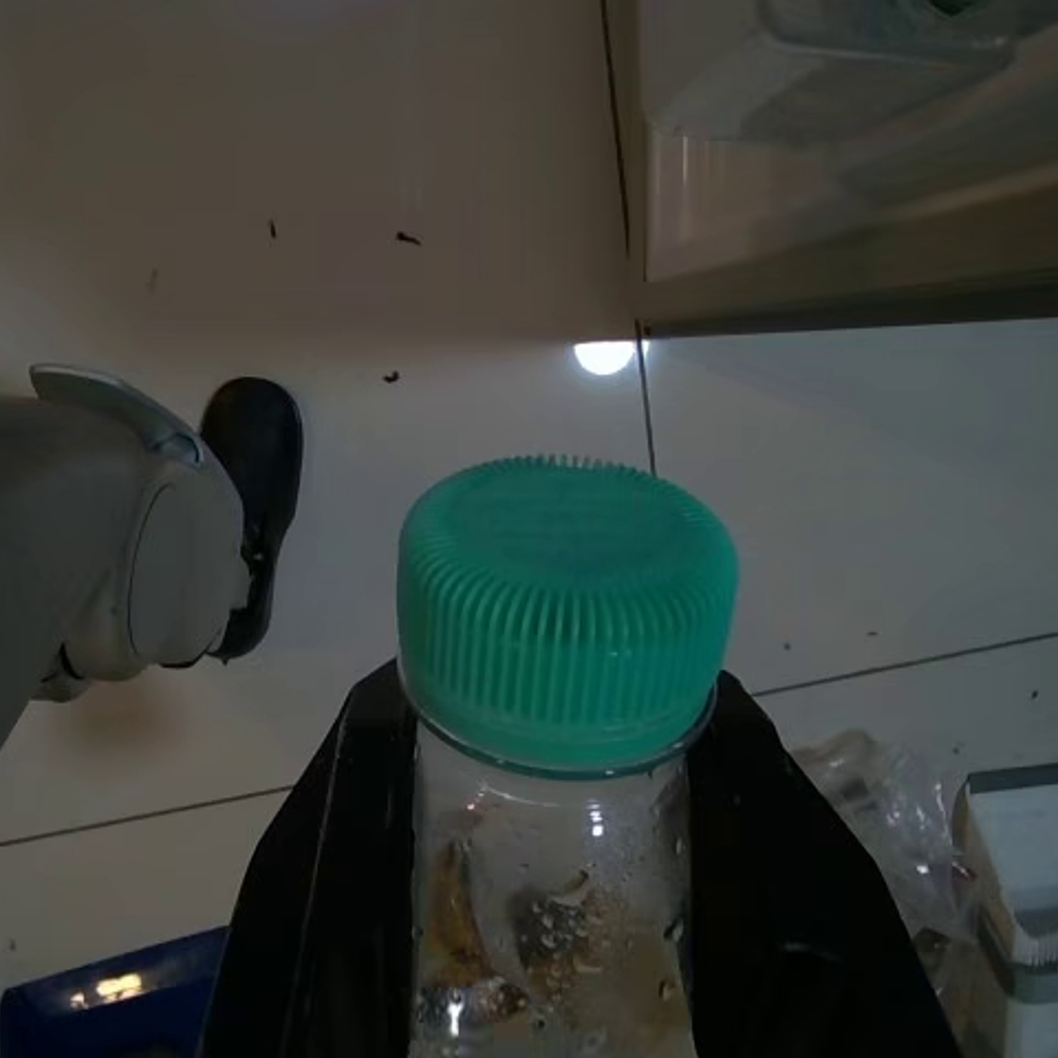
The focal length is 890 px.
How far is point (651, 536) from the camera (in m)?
0.075
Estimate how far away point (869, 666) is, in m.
0.762
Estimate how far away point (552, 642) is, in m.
0.066
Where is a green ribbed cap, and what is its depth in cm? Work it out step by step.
Location: (569, 585)
Edge pixels: (398, 594), (726, 635)
Apparent size = √((726 - 398)² + (635 - 594)²) = 331 px
True size ≈ 2.7 cm
Depth = focal length × true size / apparent size = 890 × 2.7 / 331 = 7.3 cm
